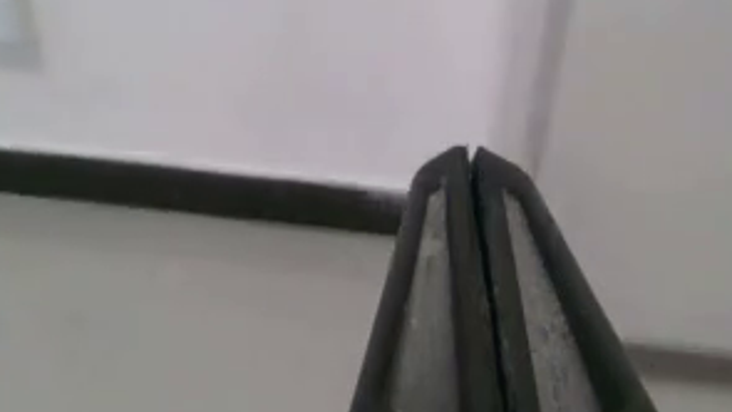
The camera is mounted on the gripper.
Give me the range from the camera to the point at (x=713, y=140).
Options: 22.7 inches | 14.2 inches
Answer: 22.7 inches
Give me the range from the camera to the point at (x=150, y=393).
Options: 32.6 inches | 16.9 inches | 62.9 inches
Answer: 32.6 inches
Give me the range from the camera to the point at (x=6, y=110).
Options: 64.6 inches | 37.8 inches
Answer: 37.8 inches
Give me the range from the camera to the point at (x=145, y=145).
Options: 78.0 inches | 38.1 inches
Answer: 38.1 inches
